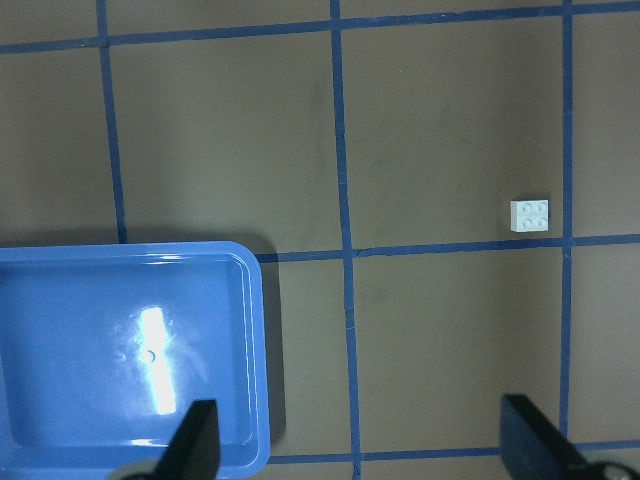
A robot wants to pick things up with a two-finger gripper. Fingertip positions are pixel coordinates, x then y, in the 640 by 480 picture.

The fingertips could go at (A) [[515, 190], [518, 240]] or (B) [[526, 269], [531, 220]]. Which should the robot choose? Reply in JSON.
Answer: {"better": "A", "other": "finger_hits_object"}

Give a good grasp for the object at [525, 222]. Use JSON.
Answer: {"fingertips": [[500, 216], [552, 214]]}

